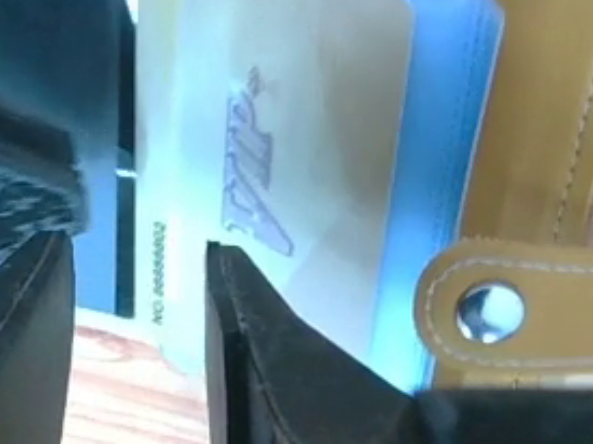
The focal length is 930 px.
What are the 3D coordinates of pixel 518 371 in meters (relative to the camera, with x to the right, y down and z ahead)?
(0.033, 0.022, 0.148)

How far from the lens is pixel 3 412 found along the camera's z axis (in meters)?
0.095

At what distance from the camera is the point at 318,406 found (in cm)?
8.2

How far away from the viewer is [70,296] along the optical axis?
0.152 meters

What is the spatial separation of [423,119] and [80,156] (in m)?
0.072

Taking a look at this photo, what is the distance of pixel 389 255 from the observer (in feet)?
0.514

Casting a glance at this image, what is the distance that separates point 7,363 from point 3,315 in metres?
0.012

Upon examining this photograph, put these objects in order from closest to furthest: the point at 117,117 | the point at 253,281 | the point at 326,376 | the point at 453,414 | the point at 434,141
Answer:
1. the point at 453,414
2. the point at 326,376
3. the point at 253,281
4. the point at 434,141
5. the point at 117,117

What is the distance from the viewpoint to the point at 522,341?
0.146 metres

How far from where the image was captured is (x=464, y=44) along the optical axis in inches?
5.43

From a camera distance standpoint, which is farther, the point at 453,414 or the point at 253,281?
the point at 253,281

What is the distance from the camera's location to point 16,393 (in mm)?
103

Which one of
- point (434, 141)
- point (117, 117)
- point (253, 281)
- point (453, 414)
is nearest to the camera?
point (453, 414)

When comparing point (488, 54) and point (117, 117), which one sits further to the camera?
point (117, 117)

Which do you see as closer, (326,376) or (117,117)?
(326,376)

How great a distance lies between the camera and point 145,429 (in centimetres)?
23.0

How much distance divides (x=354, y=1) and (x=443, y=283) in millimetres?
45

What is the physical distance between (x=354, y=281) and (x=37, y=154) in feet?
0.195

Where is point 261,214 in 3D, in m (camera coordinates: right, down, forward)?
(-0.007, -0.002, 0.167)

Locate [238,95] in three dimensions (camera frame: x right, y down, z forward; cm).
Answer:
(-1.0, -2.2, 16.0)

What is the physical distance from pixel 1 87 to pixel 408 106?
0.279 feet

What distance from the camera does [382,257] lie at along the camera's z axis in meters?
0.158

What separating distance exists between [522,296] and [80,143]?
0.089m
